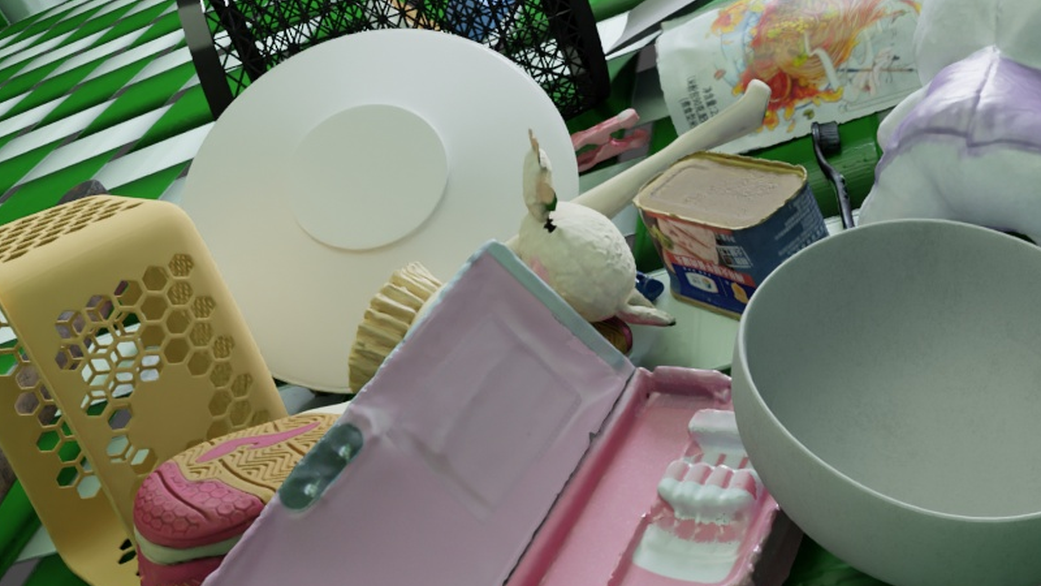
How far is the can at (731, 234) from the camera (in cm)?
57.3
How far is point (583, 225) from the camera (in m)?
0.590
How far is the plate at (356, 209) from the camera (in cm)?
66.7
